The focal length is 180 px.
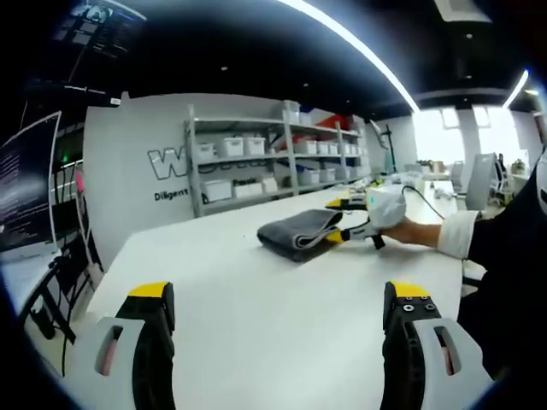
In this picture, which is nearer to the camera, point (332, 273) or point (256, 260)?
point (332, 273)

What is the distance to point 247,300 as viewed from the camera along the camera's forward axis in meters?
0.26

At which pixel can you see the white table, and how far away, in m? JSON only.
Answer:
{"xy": [257, 332], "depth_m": 0.185}

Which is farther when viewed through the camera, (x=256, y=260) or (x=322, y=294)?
(x=256, y=260)

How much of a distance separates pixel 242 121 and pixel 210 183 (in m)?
1.00

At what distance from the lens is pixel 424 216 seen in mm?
481

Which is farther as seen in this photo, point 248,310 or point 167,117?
point 167,117

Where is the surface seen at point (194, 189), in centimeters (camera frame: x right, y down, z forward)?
(-119.4, -22.3, 244.1)

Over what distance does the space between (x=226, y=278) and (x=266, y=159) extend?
125.01 inches

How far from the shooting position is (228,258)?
432 millimetres

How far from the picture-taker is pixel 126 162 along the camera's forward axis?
6.245ft

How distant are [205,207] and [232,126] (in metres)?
1.35

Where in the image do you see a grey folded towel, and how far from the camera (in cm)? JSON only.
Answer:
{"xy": [294, 232], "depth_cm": 38.2}

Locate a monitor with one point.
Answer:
(26,191)

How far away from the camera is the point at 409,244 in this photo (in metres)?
0.33

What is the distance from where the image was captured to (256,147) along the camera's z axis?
250.4cm

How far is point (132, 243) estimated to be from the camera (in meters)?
0.61

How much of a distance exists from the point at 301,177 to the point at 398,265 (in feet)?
10.69

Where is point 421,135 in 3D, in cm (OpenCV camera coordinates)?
(425.7, -203.0, 375.3)

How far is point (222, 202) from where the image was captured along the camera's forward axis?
2395 mm
